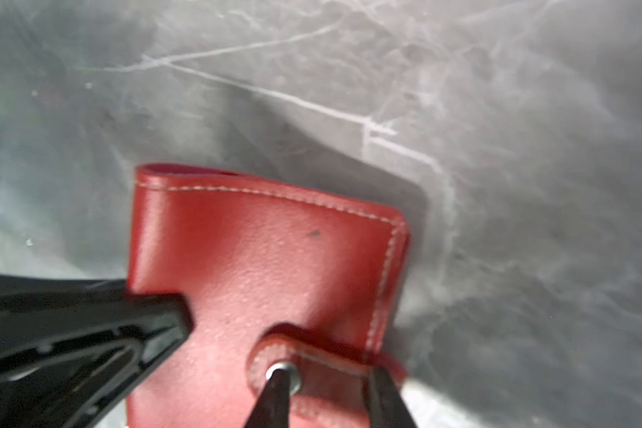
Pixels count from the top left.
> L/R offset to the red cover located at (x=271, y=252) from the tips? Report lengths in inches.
left 0.6 in
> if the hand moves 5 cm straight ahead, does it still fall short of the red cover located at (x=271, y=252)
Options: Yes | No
No
